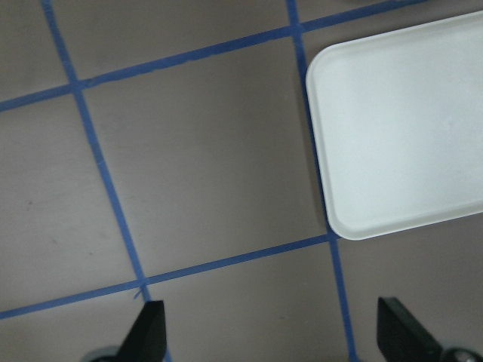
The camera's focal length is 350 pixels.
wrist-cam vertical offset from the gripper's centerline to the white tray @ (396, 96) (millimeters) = up 125
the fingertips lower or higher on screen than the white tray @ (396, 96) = lower
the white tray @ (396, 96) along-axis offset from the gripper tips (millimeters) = 242
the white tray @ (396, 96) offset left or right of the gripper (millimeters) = right 156
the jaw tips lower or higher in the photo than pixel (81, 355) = higher
